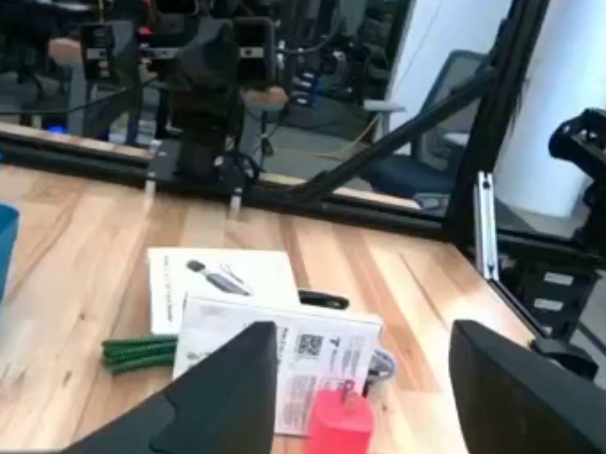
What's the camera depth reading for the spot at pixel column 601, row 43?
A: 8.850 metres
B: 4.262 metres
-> B
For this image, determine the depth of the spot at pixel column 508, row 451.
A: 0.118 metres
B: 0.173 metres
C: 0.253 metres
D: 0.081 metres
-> D
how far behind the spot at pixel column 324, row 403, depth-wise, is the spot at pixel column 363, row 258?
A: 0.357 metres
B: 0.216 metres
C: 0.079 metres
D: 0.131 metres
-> A
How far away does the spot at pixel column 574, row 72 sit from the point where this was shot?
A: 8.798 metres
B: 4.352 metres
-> B
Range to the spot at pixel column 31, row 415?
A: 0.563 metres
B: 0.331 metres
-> B
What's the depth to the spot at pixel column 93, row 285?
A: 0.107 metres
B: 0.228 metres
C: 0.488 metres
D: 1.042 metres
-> C
